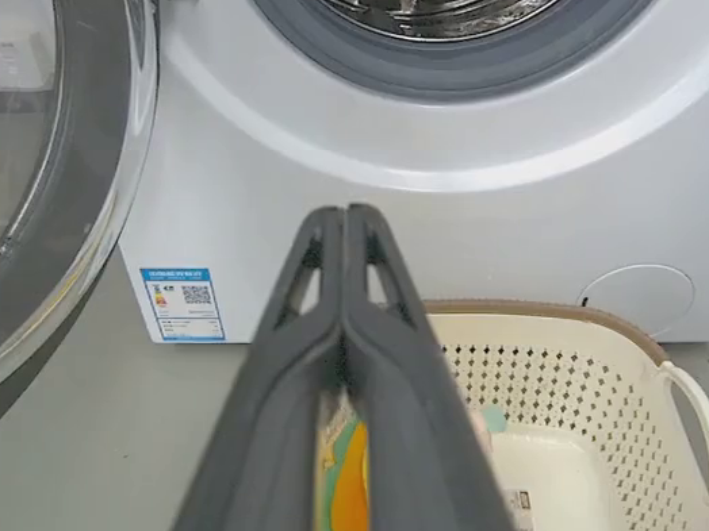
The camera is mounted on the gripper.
Query: Camera-to-pixel (560, 47) range? Give it in inches. Number only.
Result: 19.1
Query: Depth estimate for pixel (666, 306), please. Give it in inches. Number only.
Result: 25.6
Query: Who is nearer to the camera, pixel (49, 428) or pixel (275, 207)?
Result: pixel (275, 207)
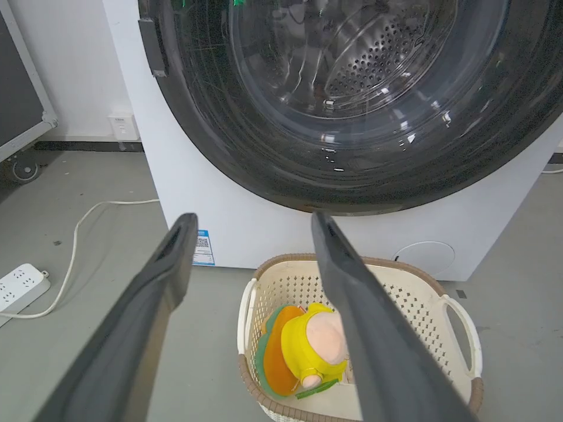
Query: Camera-to-pixel (172, 162) range? Give it in inches. Number only.
Result: 17.6
Query: Depth estimate for pixel (238, 302), please. Give it in inches. Number only.
Result: 23.1
Query: Who is nearer to the camera, pixel (49, 81) or pixel (370, 62)?
Result: pixel (370, 62)
